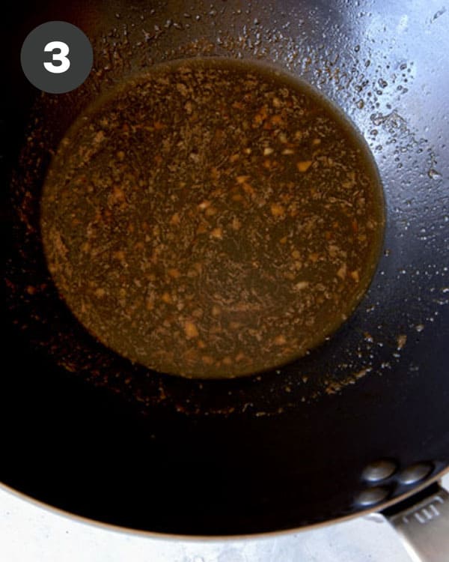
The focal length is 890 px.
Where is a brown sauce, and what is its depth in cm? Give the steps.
Position in the image: (212, 217)
Opposite edges: (41, 223), (382, 214)
Size in the image = √((382 − 41)² + (223 − 214)²) = 341 px
Physical size ≈ 16.0 cm
Depth = focal length × physical size / size in the image = 890 × 16.0 / 341 = 41.8 cm
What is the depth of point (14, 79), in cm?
42.0
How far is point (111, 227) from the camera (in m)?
0.42
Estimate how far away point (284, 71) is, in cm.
44.1
